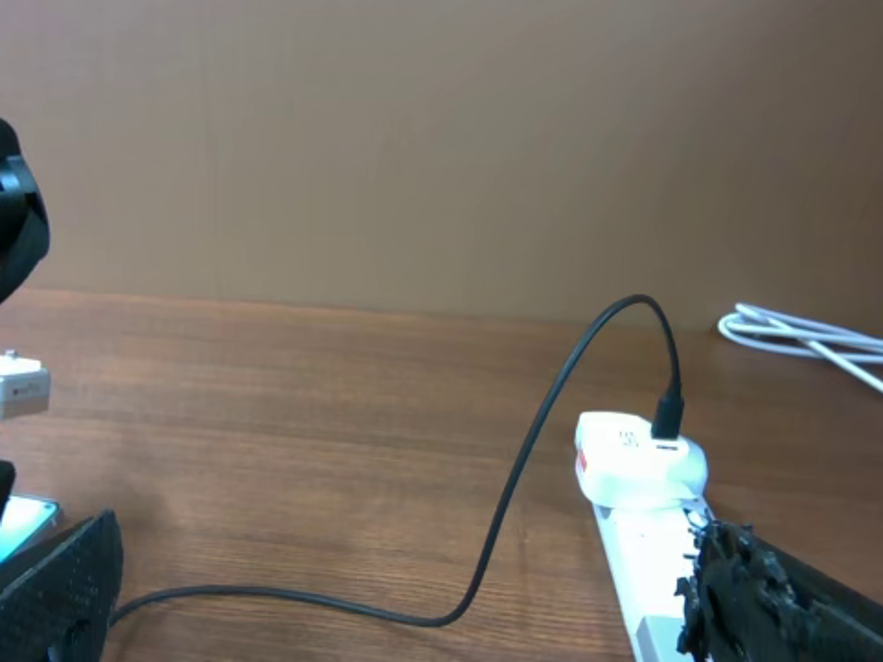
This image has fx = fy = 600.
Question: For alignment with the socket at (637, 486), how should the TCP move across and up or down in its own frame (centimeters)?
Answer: Right 12.5 centimeters; down 14.5 centimeters.

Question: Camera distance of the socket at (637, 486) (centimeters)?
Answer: About 33.0 centimeters.

